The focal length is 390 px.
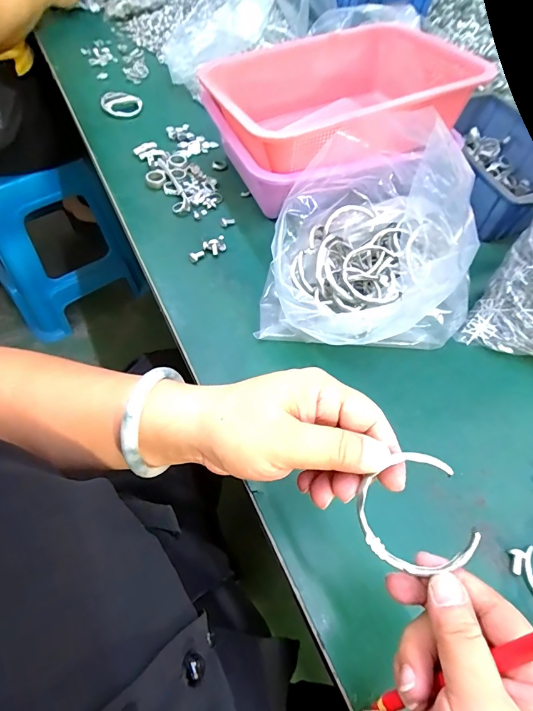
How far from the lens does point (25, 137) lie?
0.802 m

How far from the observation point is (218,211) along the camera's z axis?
50.3cm

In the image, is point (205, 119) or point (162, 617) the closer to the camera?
point (162, 617)

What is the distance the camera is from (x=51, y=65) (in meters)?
0.650

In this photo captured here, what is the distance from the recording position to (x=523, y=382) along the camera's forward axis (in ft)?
1.325

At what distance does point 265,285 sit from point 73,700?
0.364 m

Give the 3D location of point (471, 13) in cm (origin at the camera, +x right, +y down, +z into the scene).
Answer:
(45.7, -76.2, 86.3)

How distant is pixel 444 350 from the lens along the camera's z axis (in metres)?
0.415

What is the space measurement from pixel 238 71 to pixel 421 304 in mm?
411

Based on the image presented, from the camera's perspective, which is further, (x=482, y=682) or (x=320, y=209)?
(x=320, y=209)

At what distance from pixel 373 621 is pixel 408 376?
0.216 meters

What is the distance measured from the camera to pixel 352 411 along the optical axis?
0.681 feet

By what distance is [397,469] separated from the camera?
0.202m

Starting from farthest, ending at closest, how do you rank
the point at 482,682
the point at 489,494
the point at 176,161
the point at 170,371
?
1. the point at 176,161
2. the point at 489,494
3. the point at 170,371
4. the point at 482,682

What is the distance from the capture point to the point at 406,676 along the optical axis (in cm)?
18.9

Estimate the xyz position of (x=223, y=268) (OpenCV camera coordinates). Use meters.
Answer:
(-0.051, -0.101, 0.451)

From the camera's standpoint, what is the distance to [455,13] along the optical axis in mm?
872

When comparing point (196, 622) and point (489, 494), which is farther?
point (489, 494)

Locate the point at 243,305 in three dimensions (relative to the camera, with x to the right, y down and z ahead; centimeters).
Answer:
(-2.5, -5.4, 42.4)

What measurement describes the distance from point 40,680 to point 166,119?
0.677 m

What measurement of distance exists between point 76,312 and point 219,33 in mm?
837

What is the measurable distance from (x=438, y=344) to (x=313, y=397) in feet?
0.838

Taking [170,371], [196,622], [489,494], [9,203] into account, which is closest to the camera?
[196,622]
